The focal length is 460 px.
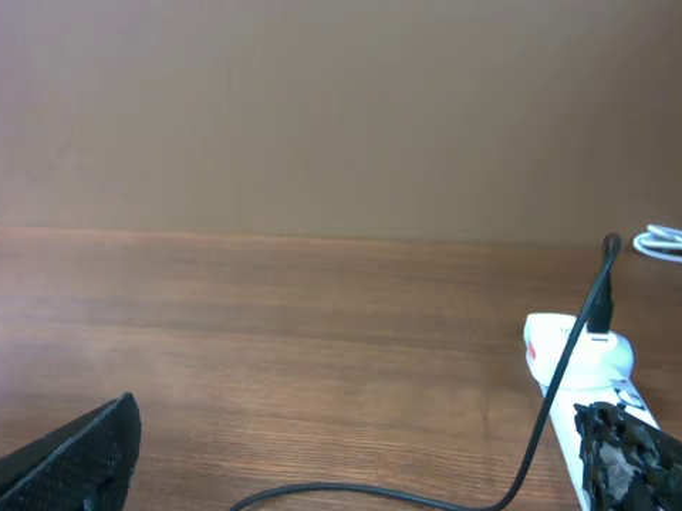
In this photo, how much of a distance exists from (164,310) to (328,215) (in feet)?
0.823

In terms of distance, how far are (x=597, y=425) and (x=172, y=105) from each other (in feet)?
2.019

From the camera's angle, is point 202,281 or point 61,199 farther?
point 61,199

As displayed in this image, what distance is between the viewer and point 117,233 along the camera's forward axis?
67.0cm

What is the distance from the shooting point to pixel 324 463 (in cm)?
30.9

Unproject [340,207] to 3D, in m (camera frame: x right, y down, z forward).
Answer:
(0.000, -0.065, 0.629)

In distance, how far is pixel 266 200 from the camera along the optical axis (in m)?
0.638

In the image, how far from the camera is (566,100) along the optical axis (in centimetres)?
53.5

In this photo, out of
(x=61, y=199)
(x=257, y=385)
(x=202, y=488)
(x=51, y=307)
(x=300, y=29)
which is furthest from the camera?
(x=61, y=199)

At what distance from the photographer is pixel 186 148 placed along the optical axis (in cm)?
61.9

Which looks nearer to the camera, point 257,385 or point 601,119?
point 257,385

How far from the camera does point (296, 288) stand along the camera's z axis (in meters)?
0.523

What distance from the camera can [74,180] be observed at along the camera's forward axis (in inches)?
25.98

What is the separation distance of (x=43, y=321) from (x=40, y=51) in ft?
1.146

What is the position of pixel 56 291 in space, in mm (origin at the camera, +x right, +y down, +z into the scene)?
(-317, 40, 526)

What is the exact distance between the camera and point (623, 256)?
58.2 cm

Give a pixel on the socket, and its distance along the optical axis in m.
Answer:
(580, 354), 0.324 m

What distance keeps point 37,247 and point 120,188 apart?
132 millimetres
